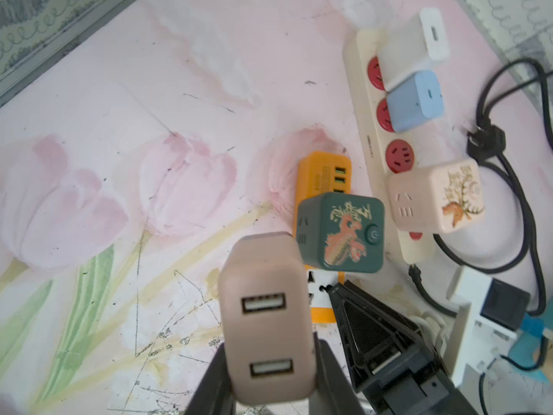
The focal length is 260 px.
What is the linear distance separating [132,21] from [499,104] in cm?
48.1

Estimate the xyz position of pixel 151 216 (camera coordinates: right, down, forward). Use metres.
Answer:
(-0.121, 0.008, 0.250)

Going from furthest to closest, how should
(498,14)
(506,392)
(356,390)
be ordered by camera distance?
(498,14), (506,392), (356,390)

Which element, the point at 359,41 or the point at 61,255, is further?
the point at 359,41

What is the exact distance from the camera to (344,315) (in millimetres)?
240

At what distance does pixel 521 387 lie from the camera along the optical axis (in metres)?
0.354

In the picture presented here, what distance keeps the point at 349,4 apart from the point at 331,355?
0.374 meters

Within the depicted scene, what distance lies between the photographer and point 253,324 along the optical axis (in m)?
0.072

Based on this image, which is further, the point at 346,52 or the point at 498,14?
the point at 498,14

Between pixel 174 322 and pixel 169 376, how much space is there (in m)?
0.046

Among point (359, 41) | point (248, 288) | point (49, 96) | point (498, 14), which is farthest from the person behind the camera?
point (498, 14)

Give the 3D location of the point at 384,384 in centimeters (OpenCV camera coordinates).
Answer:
(8.4, 12.9, 20.4)

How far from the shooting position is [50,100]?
235 millimetres

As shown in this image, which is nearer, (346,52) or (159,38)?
(159,38)

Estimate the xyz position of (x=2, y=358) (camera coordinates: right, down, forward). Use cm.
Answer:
(-22.8, 11.8, 21.2)

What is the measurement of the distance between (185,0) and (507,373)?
1.898ft

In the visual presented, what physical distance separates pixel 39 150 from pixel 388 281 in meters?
0.377

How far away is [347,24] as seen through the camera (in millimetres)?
322

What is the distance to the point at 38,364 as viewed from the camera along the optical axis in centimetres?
21.8

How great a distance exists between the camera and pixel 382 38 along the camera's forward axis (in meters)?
0.297

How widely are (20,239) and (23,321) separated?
0.065 meters

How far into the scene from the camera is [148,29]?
0.856ft

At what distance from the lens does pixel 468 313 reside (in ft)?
0.693
